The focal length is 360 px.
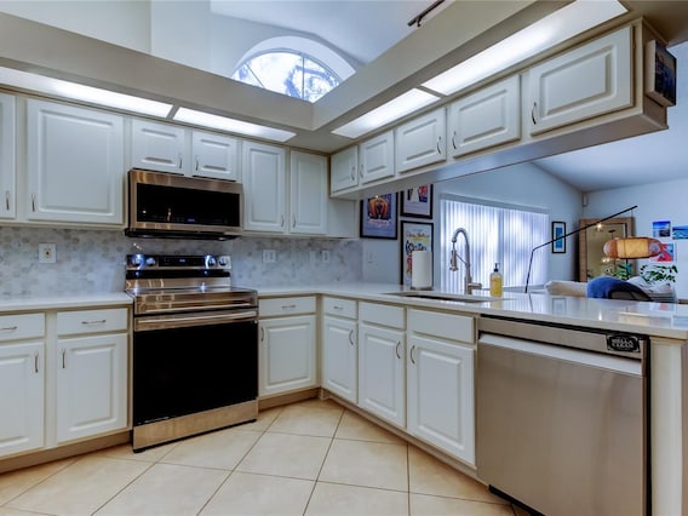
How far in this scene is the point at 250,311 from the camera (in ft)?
7.98

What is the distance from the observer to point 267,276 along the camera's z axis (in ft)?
10.3

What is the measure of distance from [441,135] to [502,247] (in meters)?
3.94

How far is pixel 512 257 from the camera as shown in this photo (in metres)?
5.87

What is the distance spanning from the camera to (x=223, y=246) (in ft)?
9.54

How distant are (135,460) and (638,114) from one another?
9.35 feet

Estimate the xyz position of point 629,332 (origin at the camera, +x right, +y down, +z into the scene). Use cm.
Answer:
(93, 24, 123)

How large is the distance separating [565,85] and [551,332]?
3.55 ft

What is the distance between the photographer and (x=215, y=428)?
90.1 inches

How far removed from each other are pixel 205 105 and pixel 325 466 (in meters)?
2.19

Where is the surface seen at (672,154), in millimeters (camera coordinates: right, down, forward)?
(4740, -1499, 5467)

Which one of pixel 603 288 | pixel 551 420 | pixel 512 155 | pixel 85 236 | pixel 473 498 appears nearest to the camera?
pixel 551 420

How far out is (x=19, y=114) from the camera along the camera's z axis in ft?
6.45

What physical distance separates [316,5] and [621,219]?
6.73 m

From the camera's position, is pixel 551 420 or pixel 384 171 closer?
pixel 551 420

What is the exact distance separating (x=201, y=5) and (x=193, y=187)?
135 centimetres

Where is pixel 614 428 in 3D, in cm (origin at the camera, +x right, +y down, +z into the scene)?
(89, 56, 124)

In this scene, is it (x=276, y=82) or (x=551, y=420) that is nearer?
(x=551, y=420)

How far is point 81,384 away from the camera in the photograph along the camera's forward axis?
6.30 feet

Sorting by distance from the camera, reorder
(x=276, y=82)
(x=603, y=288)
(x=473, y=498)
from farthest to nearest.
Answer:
(x=276, y=82), (x=603, y=288), (x=473, y=498)

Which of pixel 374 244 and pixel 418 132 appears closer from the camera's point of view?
pixel 418 132

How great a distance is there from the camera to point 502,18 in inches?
58.9

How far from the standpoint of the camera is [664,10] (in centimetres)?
140
